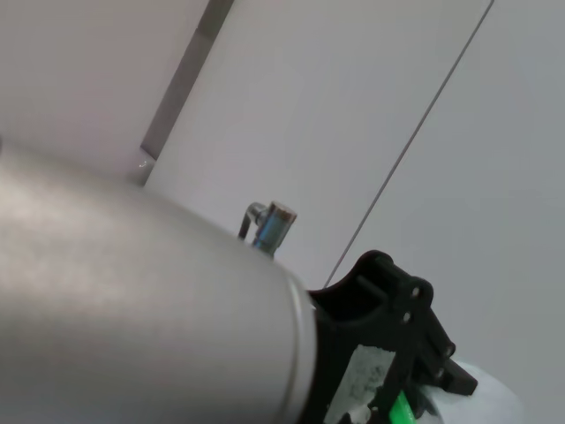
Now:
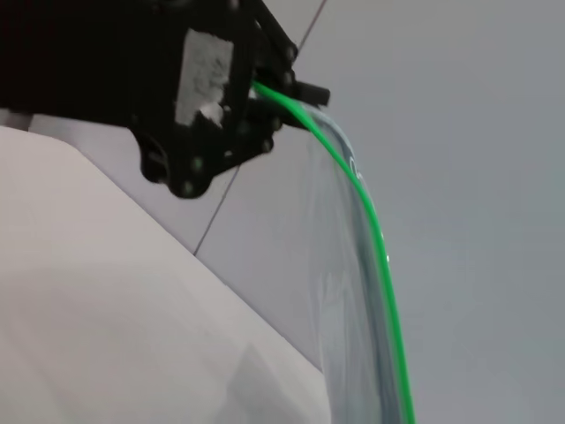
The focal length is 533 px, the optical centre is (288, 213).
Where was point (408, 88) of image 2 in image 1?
[503, 213]
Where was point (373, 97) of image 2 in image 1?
[466, 218]
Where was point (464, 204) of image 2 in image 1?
out of view
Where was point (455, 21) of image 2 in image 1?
[553, 152]
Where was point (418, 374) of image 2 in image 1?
out of view
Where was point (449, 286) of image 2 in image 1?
out of view
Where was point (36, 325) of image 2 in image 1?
out of view
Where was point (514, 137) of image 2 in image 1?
out of view
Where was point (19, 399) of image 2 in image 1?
out of view
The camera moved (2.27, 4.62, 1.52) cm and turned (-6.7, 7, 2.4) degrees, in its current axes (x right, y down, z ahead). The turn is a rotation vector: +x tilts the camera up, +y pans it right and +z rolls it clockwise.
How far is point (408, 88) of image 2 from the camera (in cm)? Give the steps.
Match in image 1: (503, 213)
Lens distortion: small
Corrected for the turn = (503, 213) rotated by (6.7, -7, -2.4) degrees = (430, 144)
Disparity in y = 144 - 88 = 56 px
Pixels from centre = 144 - 213 = -69 px
Depth = (focal length * move down - pixels from centre * move ahead) / disparity = (533 * 4.62 - (-69) * 1.52) / 56 = (2462.46 - (-104.88)) / 56 = 2567.34 / 56 = 45.8 cm
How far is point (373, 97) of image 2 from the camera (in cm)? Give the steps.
Match in image 1: (466, 218)
Lens distortion: small
Corrected for the turn = (466, 218) rotated by (6.7, -7, -2.4) degrees = (396, 150)
Disparity in y = 150 - 97 = 53 px
Pixels from centre = 150 - 213 = -63 px
Depth = (focal length * move down - pixels from centre * move ahead) / disparity = (533 * 4.62 - (-63) * 1.52) / 53 = (2462.46 - (-95.76)) / 53 = 2558.22 / 53 = 48.3 cm
